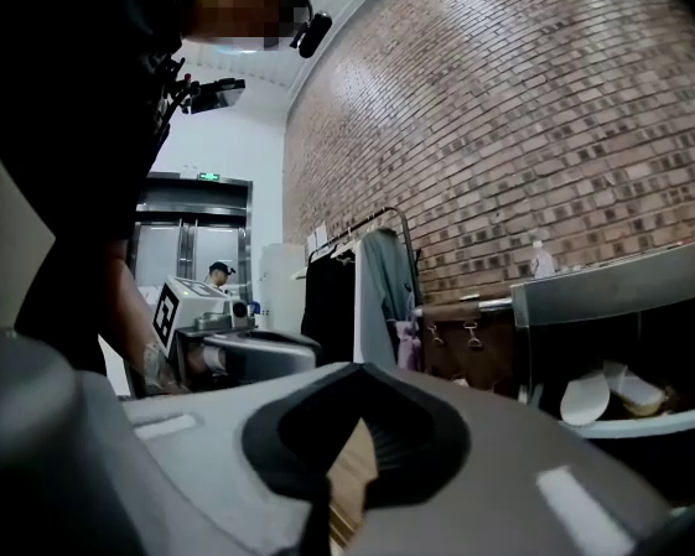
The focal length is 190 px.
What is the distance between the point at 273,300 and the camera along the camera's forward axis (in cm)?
199.9

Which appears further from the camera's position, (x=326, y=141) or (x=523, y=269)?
(x=326, y=141)

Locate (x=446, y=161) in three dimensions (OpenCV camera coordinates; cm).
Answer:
(49.4, -59.3, 77.4)

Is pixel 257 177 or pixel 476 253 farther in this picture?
pixel 257 177

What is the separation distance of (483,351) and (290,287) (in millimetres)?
2004

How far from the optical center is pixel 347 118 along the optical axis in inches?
57.66

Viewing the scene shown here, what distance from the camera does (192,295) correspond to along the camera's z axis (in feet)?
0.559

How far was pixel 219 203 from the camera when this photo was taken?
2.626m

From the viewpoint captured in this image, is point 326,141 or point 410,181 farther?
point 326,141

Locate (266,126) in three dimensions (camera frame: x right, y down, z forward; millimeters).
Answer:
(-1691, -3026, 3029)

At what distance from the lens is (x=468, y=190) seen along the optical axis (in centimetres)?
70.6

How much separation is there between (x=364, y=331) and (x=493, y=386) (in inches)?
16.62

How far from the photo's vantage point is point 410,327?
0.691 m

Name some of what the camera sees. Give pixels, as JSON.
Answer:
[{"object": "brick wall", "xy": [559, 118]}, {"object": "pale shapes", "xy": [585, 396]}]

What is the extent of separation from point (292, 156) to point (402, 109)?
234.2 cm

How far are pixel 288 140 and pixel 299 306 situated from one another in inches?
123.84

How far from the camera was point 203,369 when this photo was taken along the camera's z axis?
0.485ft

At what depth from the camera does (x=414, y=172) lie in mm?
942
